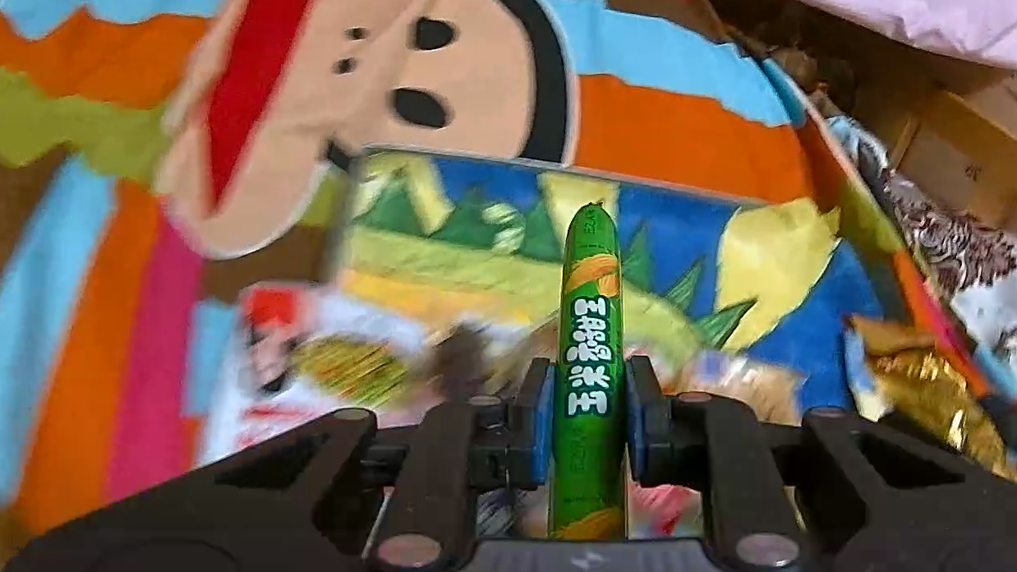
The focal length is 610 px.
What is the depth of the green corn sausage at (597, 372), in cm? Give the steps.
Actual span ≈ 1.5 cm
Edge pixels: (557, 372), (622, 372)
Span in pixels = 622 - 557 = 65 px
Distance = focal length * actual span / span in pixels = 610 * 1.5 / 65 = 14.1 cm
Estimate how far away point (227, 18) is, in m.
0.329
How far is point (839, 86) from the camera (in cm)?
77.5
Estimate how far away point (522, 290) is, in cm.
35.8
